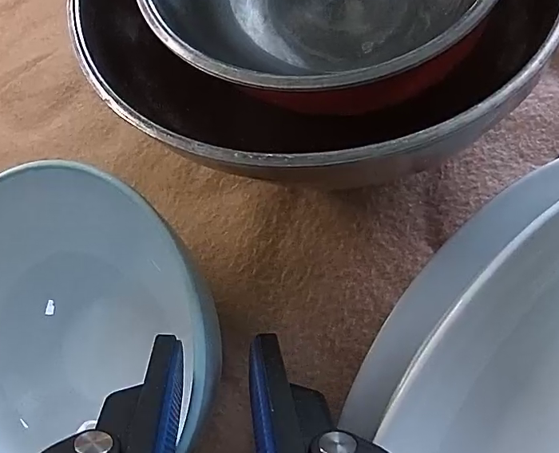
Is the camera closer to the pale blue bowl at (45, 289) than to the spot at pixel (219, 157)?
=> No
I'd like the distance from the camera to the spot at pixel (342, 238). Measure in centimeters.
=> 16.4 centimeters
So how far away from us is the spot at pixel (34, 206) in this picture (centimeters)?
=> 14.1 centimeters
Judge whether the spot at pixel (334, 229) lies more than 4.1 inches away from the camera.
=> Yes
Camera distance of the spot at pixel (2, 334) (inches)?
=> 5.9 inches
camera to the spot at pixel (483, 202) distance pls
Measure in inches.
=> 6.1 inches
